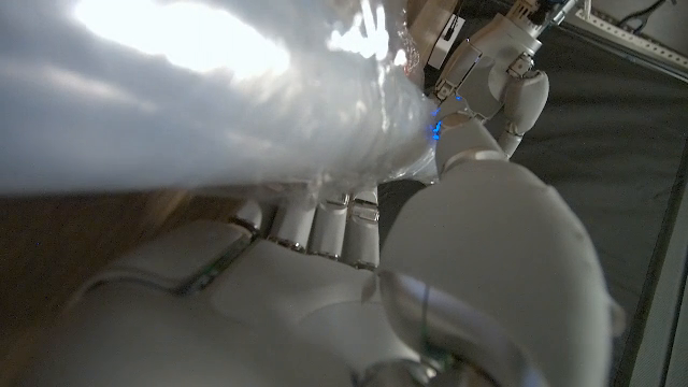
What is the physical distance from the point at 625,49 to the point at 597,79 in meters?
0.15

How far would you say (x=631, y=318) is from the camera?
26.03 inches

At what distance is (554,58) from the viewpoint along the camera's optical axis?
837mm

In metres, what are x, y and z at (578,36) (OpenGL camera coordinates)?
(0.819, 0.545, -0.848)

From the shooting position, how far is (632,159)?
2.448 ft

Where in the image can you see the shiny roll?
[194,97]

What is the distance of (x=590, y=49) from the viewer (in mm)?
840

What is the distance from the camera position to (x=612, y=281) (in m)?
0.68

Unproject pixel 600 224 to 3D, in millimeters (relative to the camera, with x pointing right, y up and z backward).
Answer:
(750, -61, -710)

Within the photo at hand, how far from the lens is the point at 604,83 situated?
2.658ft

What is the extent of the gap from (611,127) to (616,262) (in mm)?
401

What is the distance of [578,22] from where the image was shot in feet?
2.81

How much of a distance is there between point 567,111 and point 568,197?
0.912 ft

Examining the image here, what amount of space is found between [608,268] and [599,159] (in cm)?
30.8

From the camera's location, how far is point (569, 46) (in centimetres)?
84.5
